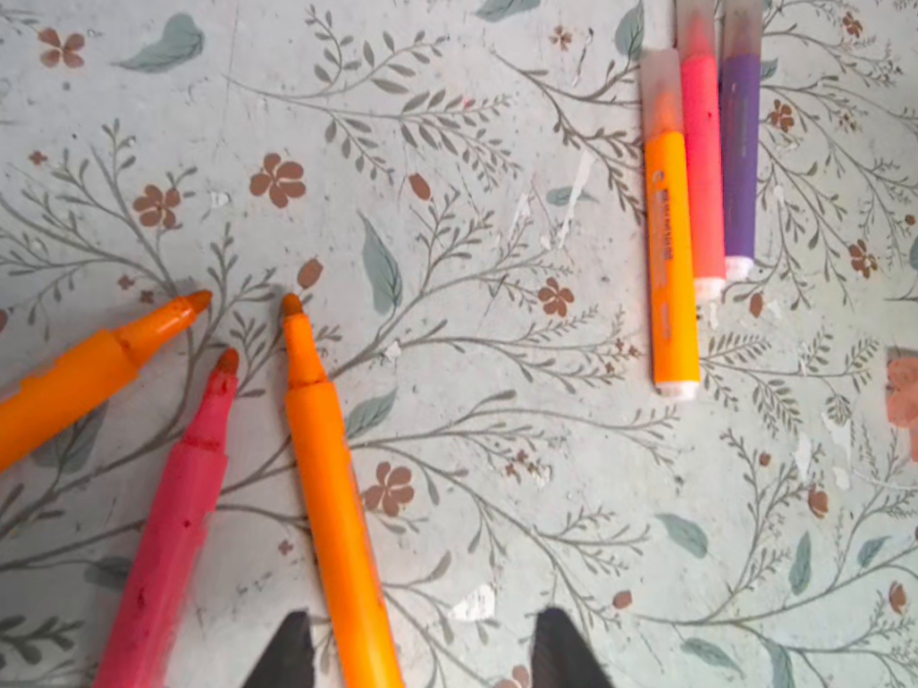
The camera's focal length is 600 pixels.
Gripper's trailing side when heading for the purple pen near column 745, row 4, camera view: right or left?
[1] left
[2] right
1
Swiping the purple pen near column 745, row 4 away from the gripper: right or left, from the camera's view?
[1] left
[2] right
2
